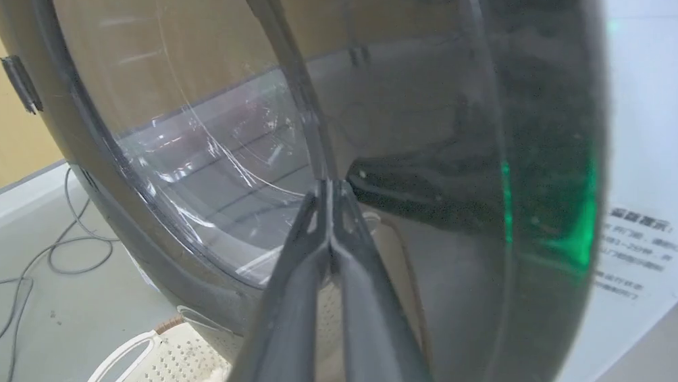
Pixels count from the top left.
Q1. Can you tell if the surface at (x=5, y=230) is more than 2000 mm away from the camera? Answer in JSON.
A1. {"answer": false}

Q2. Guess how far the surface at (x=664, y=71) is from the lens. (Unit: millimetres) No need to be exact. Answer in JSON.
A2. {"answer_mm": 109}

Q3. please estimate depth for the surface at (x=140, y=306)
(Unit: millimetres) No need to be exact. Answer in JSON.
A3. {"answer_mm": 650}

Q4. please estimate depth for the surface at (x=591, y=348)
(Unit: millimetres) No need to be exact. Answer in JSON.
A4. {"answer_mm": 183}

Q5. What's the distance to the surface at (x=599, y=337) from the camera position? (Unit: millimetres) No need to be exact. Answer in JSON.
A5. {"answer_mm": 178}

Q6. Depth of the surface at (x=89, y=258) from the viewer? (Unit: millimetres) No need to be exact. Answer in JSON.
A6. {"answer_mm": 739}

Q7. Give the depth of the surface at (x=658, y=276) relative to the camera. (Unit: millimetres) No need to be exact. Answer in JSON.
A7. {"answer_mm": 149}

